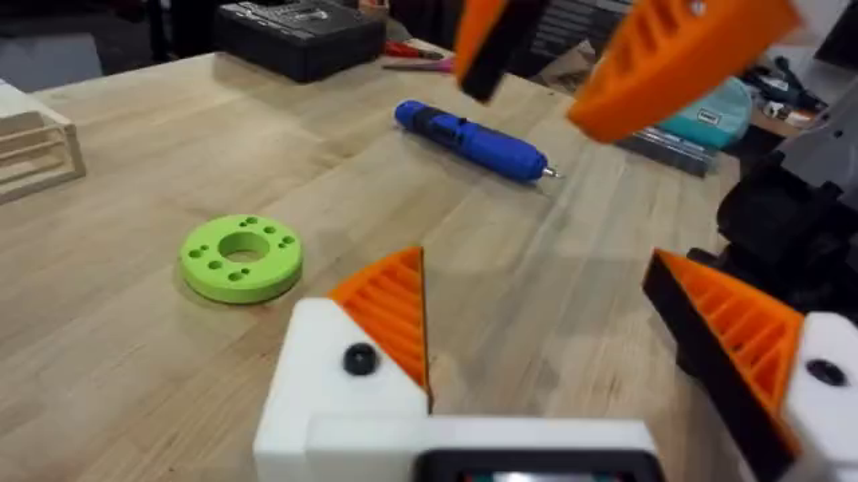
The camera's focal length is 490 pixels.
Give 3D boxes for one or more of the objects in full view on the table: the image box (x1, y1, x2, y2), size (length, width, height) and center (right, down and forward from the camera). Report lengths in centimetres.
1. green round disc: [180, 214, 303, 304], [8.6, 8.4, 2.1], [-14.5, 1.5, 38.0] cm

